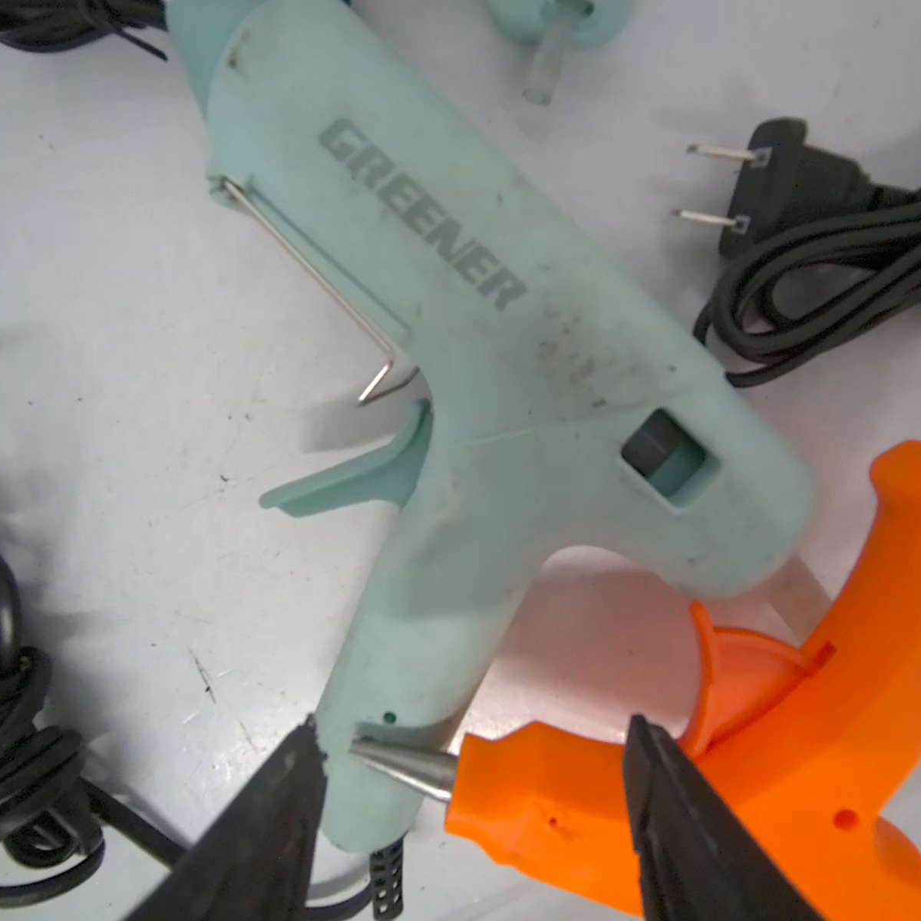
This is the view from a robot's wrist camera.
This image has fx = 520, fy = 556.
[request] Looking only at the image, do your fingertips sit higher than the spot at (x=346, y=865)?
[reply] yes
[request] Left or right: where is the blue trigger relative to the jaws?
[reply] left
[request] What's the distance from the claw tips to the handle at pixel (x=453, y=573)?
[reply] 32 mm
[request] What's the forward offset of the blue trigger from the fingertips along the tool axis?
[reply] 41 mm
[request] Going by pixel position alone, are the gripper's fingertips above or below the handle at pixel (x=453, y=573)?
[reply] below
